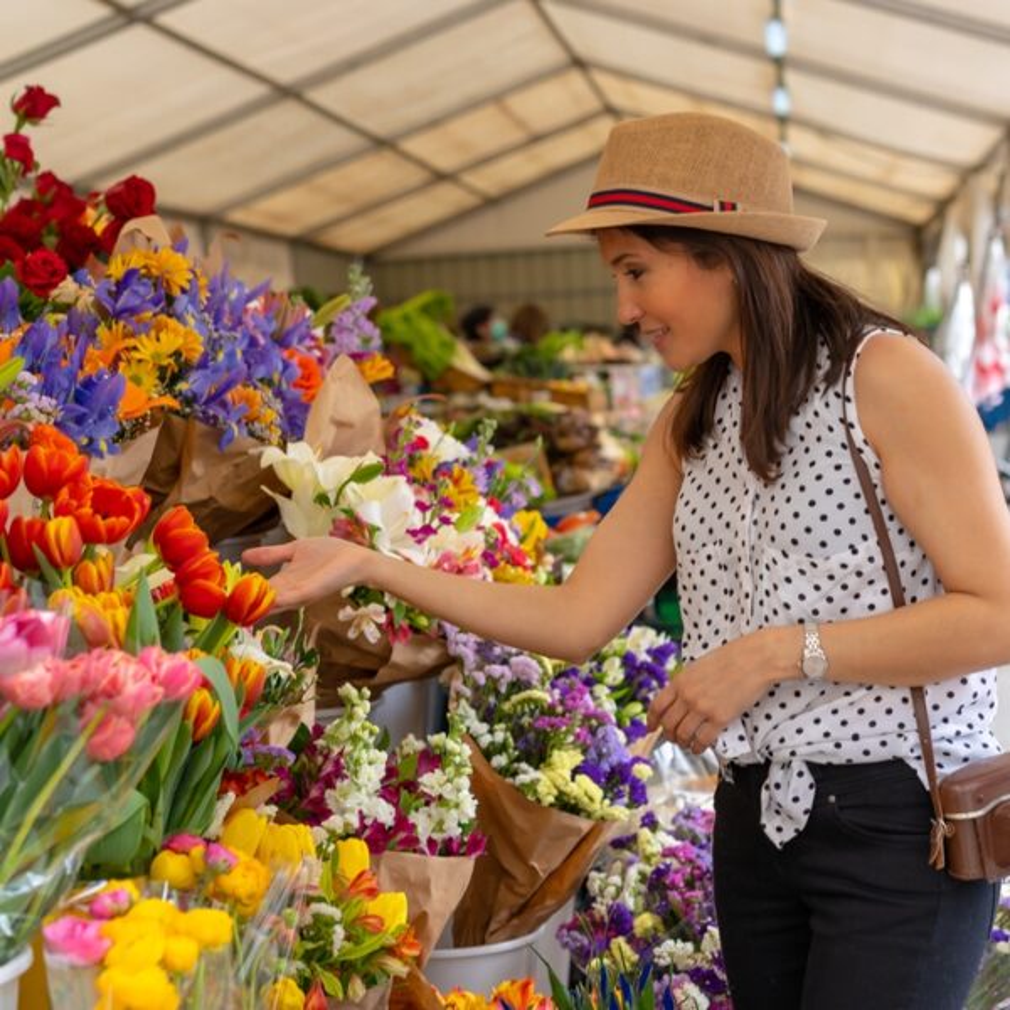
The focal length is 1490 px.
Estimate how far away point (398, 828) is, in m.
1.34
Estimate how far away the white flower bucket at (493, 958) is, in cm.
164.3
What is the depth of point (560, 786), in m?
1.72
